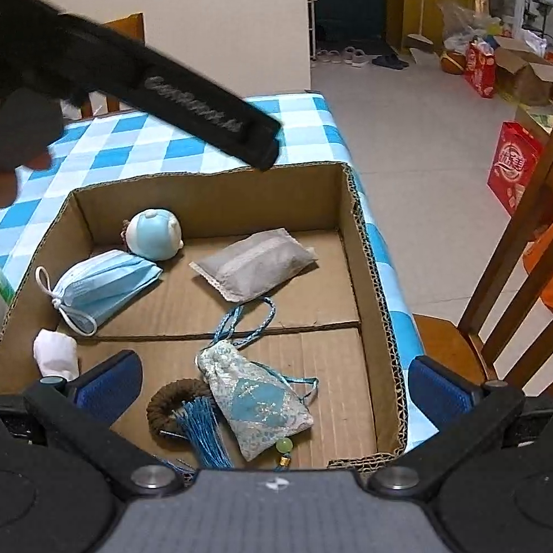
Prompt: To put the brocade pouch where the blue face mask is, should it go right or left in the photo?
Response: Left.

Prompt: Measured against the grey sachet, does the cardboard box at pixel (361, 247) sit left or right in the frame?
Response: Right.

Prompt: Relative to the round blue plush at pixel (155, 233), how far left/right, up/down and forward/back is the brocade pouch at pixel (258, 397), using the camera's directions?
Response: Right 8.9 cm, down 10.3 cm, back 9.6 cm.

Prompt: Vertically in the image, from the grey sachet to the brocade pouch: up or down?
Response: Down.

